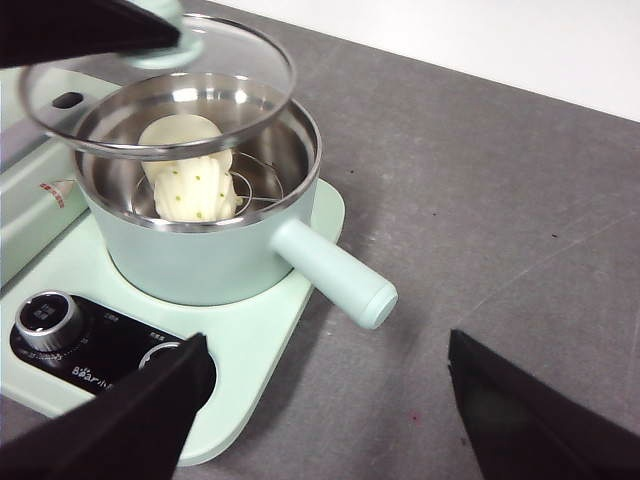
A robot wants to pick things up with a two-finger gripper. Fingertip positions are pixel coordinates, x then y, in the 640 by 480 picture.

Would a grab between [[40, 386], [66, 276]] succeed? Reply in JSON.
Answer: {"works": false, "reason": "blocked"}

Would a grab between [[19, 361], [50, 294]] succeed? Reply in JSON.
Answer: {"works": true}

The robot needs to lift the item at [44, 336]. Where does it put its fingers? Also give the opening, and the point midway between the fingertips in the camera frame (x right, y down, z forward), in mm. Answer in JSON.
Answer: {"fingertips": [[14, 345], [88, 302]], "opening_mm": 46, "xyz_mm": [-173, 53, 284]}

